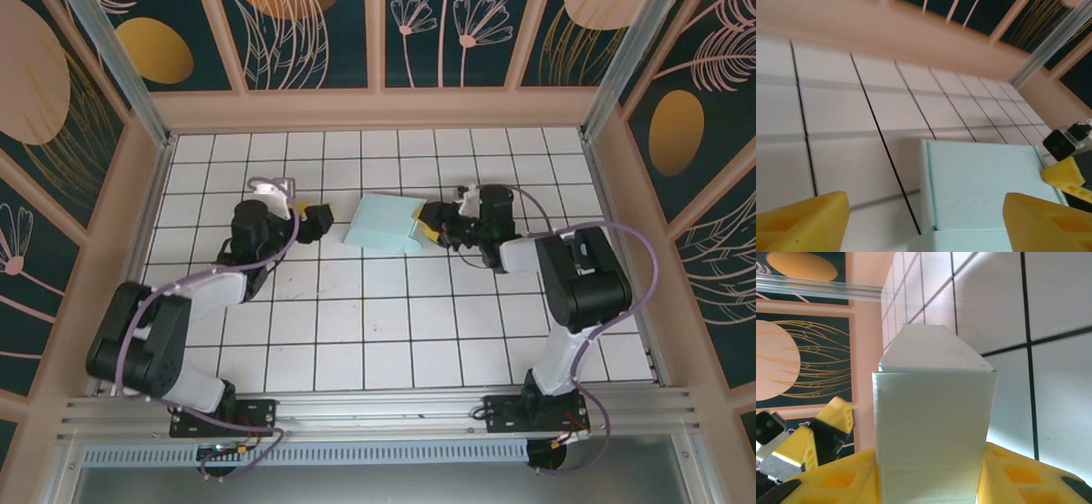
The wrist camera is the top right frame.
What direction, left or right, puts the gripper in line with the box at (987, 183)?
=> right
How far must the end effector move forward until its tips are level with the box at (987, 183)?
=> about 11.1 centimeters
